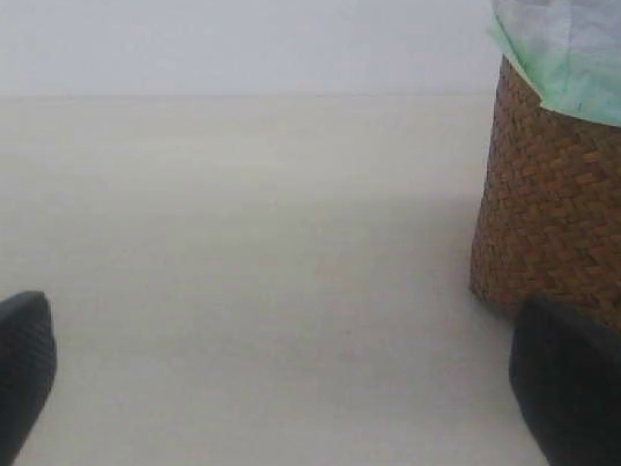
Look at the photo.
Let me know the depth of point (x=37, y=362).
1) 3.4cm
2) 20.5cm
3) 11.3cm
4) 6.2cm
3) 11.3cm

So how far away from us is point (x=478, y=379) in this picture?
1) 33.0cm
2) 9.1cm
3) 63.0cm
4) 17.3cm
1) 33.0cm

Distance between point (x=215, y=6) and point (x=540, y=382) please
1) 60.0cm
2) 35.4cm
1) 60.0cm

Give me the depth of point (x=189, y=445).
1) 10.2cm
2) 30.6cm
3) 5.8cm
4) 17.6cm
2) 30.6cm

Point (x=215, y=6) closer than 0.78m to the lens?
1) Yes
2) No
1) Yes

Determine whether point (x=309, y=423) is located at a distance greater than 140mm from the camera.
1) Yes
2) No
1) Yes

